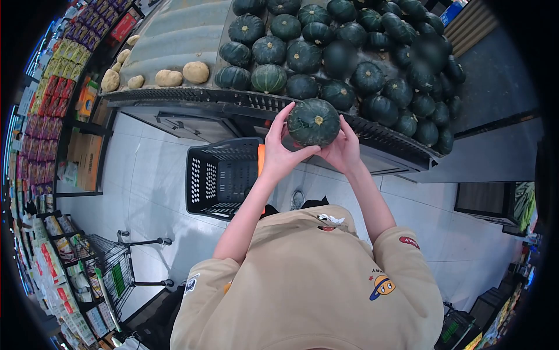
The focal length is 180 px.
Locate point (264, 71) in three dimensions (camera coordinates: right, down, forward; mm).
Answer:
(-31, -272, 381)

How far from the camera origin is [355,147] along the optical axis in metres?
0.298

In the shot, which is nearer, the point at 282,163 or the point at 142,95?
the point at 282,163

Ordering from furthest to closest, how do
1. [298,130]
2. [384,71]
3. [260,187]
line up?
1. [384,71]
2. [260,187]
3. [298,130]

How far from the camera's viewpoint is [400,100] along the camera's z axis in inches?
14.12

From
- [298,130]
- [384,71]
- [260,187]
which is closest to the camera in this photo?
[298,130]

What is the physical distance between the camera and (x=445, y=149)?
0.384 metres

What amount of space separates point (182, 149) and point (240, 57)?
1399 millimetres

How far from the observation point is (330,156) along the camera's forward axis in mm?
347

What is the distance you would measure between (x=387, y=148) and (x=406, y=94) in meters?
0.255

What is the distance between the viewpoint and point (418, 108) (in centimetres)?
36.1

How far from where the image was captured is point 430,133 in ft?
1.241

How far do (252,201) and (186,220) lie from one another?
1.419m

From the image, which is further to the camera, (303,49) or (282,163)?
(303,49)

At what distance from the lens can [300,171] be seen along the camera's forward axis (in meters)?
1.414

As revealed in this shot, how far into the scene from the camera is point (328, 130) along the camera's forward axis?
10.69 inches

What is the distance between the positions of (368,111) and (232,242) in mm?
465

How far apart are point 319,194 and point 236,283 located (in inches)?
49.63

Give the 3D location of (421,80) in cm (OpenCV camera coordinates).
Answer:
(36.8, -25.9, 28.7)

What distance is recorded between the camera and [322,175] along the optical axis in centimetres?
144.7

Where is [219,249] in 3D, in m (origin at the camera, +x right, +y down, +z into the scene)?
(-0.120, 0.140, 0.339)

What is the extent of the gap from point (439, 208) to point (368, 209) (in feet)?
6.022
